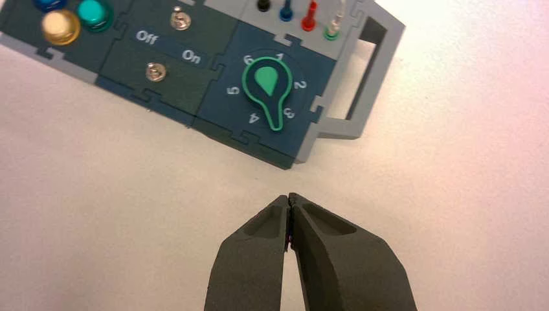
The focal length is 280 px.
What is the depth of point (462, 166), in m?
0.328
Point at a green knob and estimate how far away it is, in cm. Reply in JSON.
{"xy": [268, 88], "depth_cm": 22.9}
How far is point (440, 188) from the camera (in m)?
0.326
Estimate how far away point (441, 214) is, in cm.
32.5
